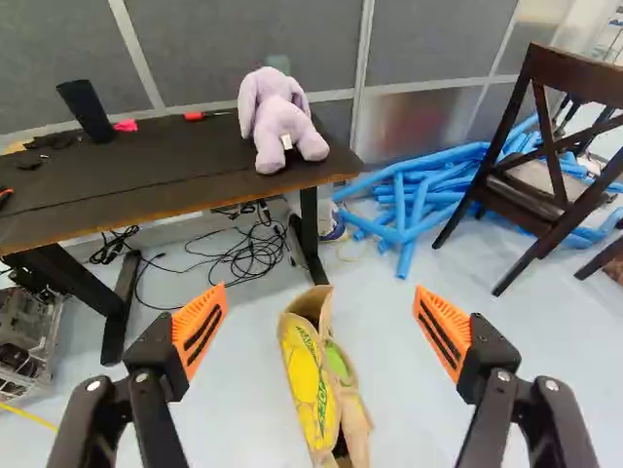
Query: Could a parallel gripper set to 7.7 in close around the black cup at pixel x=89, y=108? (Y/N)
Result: Y
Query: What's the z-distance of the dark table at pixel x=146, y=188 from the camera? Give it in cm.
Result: I'd estimate 57.1 cm.
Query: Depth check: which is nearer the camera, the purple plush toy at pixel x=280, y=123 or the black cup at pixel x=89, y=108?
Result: Should be the purple plush toy.
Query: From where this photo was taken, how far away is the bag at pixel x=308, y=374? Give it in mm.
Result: I'd estimate 723 mm.
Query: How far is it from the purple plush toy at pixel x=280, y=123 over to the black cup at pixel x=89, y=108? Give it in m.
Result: My estimate is 0.593 m.
